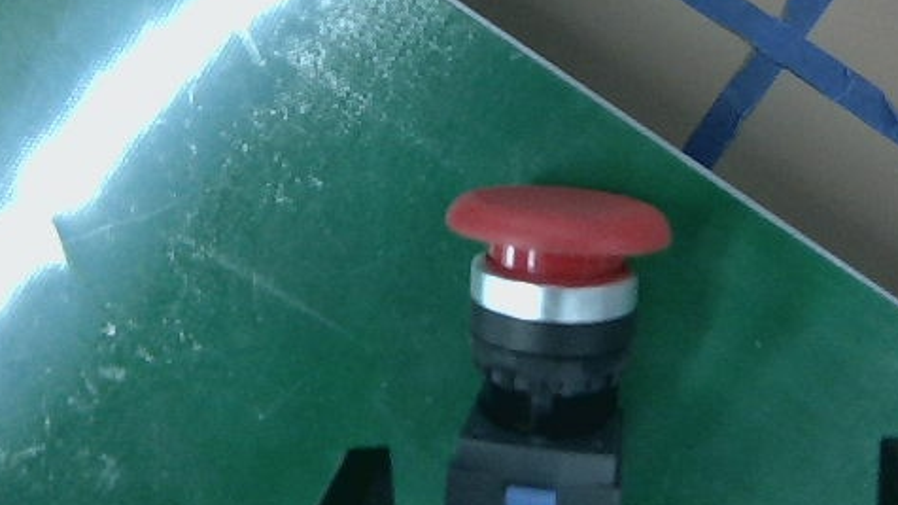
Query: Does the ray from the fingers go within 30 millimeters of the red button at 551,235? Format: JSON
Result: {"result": false}
